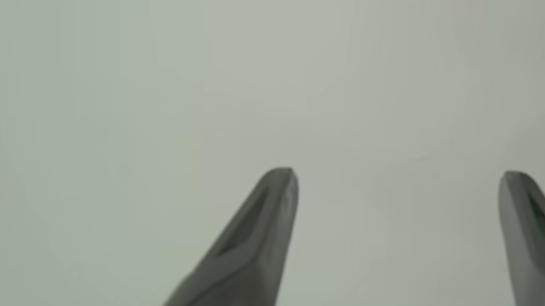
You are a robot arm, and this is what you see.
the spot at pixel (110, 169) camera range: 78.6 centimetres
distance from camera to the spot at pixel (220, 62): 67.2 centimetres
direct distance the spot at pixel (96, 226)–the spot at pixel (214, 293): 80.8 centimetres
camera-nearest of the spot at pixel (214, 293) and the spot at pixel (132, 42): the spot at pixel (214, 293)
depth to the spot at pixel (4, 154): 79.6 centimetres
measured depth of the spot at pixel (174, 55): 67.8 centimetres
